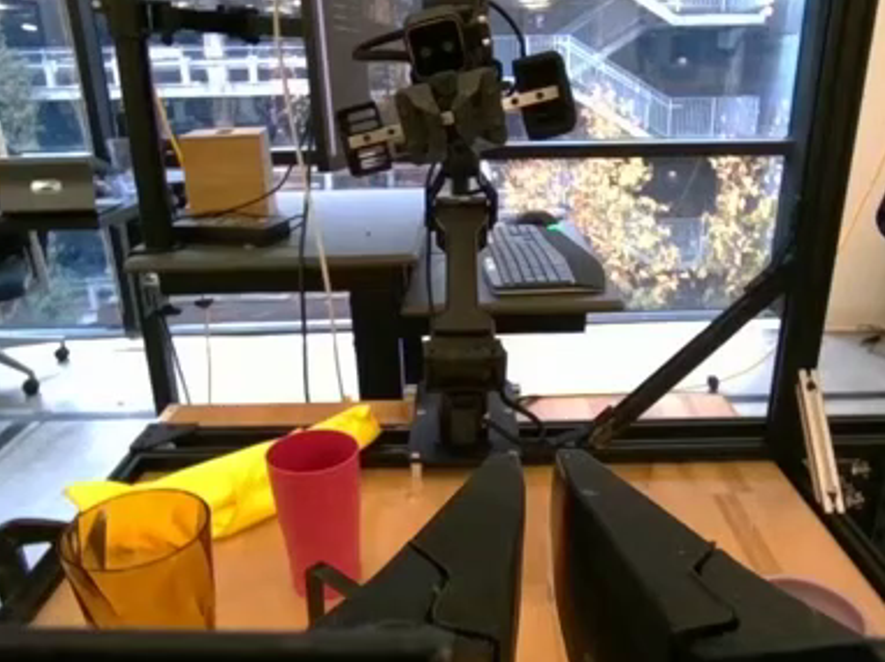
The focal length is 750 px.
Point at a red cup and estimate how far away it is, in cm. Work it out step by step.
Pixel: (316, 454)
Edges: (278, 517), (357, 500)
Apparent span = √((357 - 278)² + (517 - 500)²) = 81 px
True span ≈ 6.5 cm
Depth = focal length × true span / apparent span = 750 × 6.5 / 81 = 60.2 cm
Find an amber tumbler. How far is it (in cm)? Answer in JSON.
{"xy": [126, 540], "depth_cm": 52.6}
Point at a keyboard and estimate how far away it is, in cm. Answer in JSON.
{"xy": [538, 262], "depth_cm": 136.7}
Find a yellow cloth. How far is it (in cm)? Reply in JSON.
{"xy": [223, 482], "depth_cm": 75.4}
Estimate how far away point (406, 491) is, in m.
0.81
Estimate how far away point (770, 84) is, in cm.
333.7
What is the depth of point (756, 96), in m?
3.35
